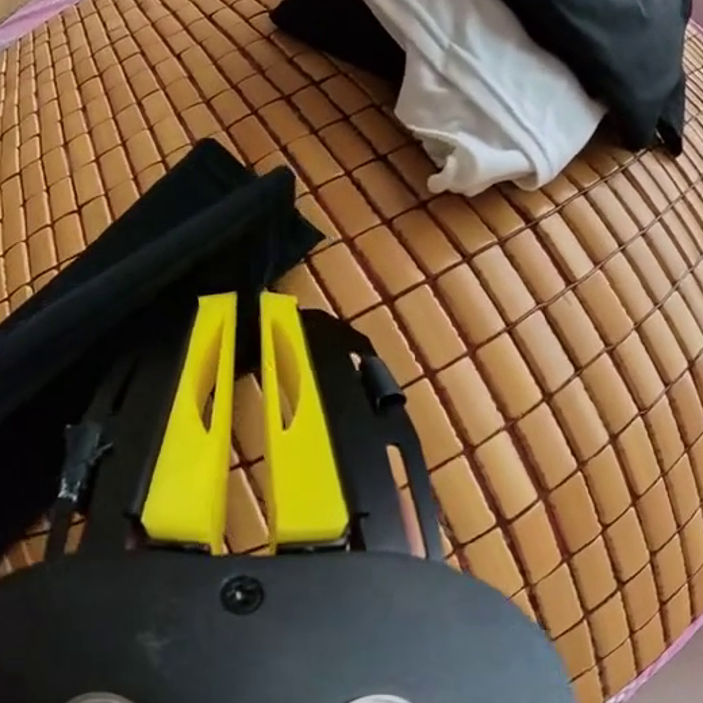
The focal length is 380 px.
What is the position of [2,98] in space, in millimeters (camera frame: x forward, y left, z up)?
(251, 403, 302)

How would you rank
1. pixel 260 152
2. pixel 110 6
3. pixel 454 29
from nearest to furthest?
pixel 454 29, pixel 260 152, pixel 110 6

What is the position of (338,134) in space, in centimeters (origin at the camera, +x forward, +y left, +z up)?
(23.1, 0.3, 14.4)

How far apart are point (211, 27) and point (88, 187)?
20.6 cm

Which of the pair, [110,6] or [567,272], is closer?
[567,272]

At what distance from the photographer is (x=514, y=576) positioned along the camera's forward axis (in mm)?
179

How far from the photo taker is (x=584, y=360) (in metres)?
0.20

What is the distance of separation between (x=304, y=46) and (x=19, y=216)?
286 millimetres

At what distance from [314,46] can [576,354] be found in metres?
0.29

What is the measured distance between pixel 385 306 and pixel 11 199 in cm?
32.6

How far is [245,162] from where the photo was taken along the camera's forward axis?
227 millimetres

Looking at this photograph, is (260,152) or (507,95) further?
(260,152)

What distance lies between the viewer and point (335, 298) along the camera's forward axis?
20.6 centimetres

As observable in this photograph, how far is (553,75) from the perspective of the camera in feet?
0.61

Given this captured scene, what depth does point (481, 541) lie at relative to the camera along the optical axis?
7.21 inches

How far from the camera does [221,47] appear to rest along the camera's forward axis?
25.3 centimetres

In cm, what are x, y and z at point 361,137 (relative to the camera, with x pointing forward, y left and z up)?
(23.1, -1.3, 14.1)

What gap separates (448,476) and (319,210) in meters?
0.16

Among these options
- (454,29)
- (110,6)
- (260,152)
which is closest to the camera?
(454,29)

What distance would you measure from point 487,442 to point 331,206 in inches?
6.23

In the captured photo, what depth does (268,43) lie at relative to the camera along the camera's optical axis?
0.25 meters

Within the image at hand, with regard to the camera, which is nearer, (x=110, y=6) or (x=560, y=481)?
(x=560, y=481)

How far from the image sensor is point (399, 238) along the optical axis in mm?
217
